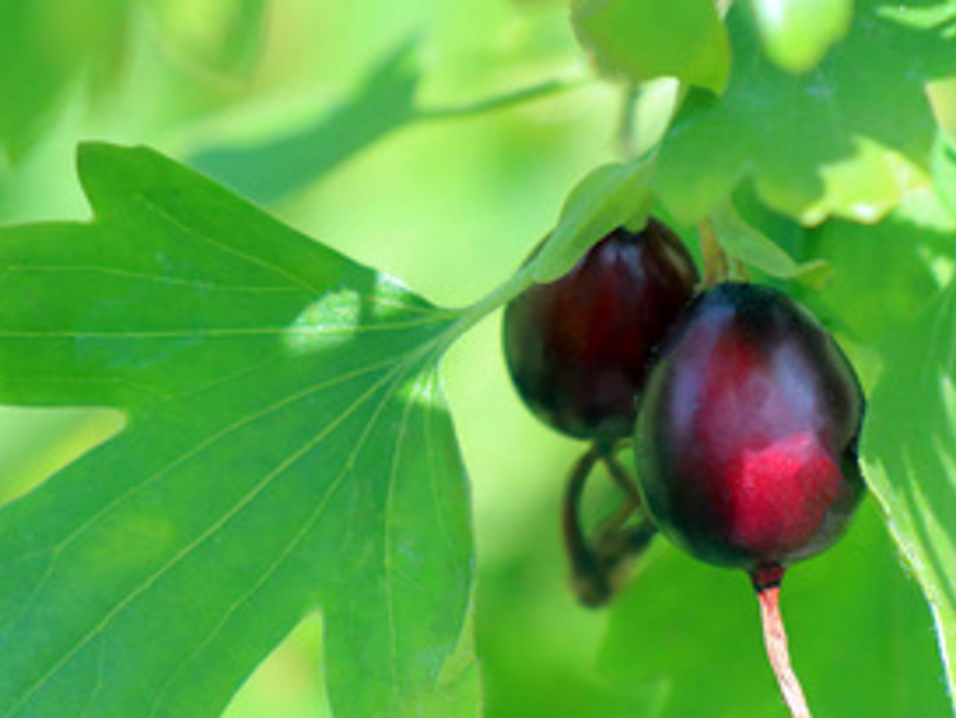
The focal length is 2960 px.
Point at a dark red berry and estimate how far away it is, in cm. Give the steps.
Location: (751, 432)
Opposite edges: (744, 285), (758, 579)
Span in the image = √((758 - 744)² + (579 - 285)²) = 294 px
Real span ≈ 1.2 cm
Distance = focal length × real span / span in the image = 2960 × 1.2 / 294 = 12.1 cm
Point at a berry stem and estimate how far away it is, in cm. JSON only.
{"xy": [796, 695], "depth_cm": 12.0}
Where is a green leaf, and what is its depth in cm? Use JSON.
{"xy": [190, 495], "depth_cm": 13.1}
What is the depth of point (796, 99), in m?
0.123
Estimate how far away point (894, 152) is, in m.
0.121
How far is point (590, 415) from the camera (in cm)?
13.1
